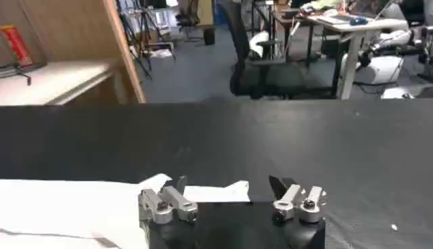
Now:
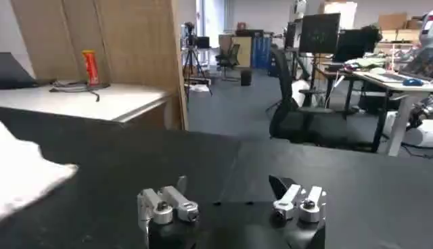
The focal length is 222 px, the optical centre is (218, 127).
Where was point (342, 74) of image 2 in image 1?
[298, 21]
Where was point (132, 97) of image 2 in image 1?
[70, 75]
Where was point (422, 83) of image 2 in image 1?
[367, 21]
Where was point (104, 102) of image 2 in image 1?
[37, 85]
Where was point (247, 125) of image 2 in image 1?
[213, 86]
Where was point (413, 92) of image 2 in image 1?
[360, 31]
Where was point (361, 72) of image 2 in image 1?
[315, 16]
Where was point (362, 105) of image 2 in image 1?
[324, 50]
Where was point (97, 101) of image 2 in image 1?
[29, 84]
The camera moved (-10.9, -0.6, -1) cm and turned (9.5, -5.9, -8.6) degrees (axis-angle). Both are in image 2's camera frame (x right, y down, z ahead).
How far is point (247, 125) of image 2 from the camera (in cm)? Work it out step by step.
In image 1: (213, 86)
Lens distortion: small
With the camera's turn undone = (213, 86) rotated by (-9.5, 5.9, 8.6) degrees = (239, 124)
Shift in x = 239 - 247 = -8 px, too small to triangulate
Depth by eye: about 305.5 cm
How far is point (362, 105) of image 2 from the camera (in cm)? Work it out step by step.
In image 1: (324, 50)
Lens distortion: small
With the camera's turn undone = (324, 50) rotated by (-9.5, 5.9, 8.6) degrees = (357, 104)
Shift in x = 357 - 362 = -5 px, too small to triangulate
Depth by eye: about 335.6 cm
